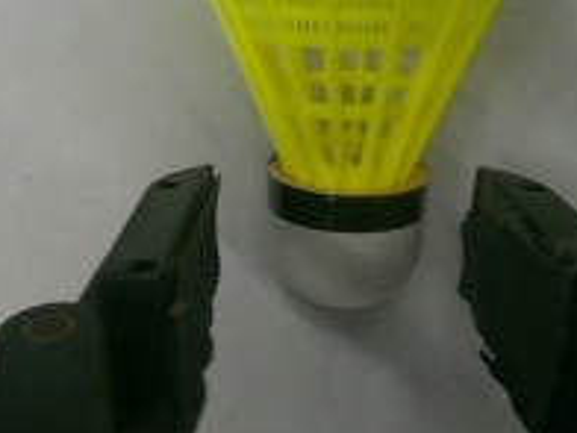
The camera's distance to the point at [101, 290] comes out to 68 mm.
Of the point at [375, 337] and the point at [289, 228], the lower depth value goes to the point at [289, 228].
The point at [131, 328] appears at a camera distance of 69 mm.
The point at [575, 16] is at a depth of 116 mm.
